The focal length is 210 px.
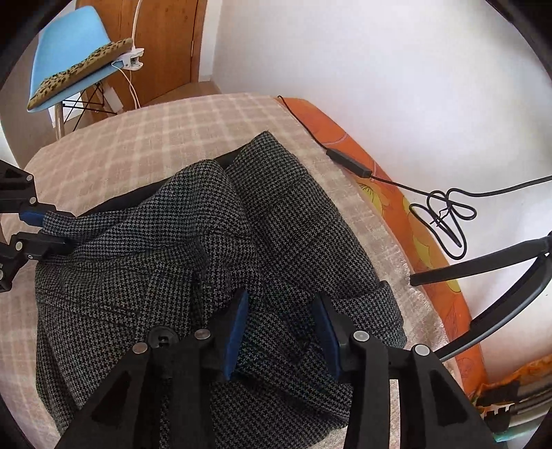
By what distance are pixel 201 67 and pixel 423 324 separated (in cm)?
173.0

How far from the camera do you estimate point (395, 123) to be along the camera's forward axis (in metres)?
0.244

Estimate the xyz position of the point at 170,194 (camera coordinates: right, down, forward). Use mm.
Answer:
(-67, -27, 118)

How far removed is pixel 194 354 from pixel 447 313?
267 millimetres

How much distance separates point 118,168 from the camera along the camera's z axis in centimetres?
18.8

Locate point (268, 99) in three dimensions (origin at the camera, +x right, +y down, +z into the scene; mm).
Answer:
(-19, -268, 346)

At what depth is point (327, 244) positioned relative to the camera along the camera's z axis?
128mm

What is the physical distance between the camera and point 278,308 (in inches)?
4.49

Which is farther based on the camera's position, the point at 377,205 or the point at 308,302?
the point at 377,205

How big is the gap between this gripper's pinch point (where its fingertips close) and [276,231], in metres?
0.041

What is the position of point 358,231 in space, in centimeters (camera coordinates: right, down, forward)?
(8.0, -0.7, 20.3)

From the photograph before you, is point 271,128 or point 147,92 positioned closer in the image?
point 271,128

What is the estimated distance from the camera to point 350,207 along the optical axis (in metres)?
0.218

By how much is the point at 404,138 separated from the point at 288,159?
221 millimetres

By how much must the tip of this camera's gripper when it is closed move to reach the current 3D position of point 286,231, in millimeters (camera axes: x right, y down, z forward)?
(4, -41, 1)

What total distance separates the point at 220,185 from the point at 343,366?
11.0 centimetres

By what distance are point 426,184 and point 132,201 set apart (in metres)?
0.328

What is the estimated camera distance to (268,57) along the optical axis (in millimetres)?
476

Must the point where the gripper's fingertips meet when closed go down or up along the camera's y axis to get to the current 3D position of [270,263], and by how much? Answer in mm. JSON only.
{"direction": "up", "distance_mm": 22}

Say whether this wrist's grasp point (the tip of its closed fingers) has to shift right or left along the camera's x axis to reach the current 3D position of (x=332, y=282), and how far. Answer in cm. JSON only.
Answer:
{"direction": "right", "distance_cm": 3.1}

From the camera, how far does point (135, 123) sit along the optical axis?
24.3 cm

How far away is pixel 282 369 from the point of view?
8.7cm

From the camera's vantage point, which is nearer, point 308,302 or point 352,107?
point 308,302

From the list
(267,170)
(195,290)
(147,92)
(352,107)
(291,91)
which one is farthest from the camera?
(147,92)

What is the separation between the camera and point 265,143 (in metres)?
0.140

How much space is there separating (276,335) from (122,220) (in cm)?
12.0

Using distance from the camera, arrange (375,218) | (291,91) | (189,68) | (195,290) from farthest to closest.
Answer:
(189,68) → (291,91) → (375,218) → (195,290)
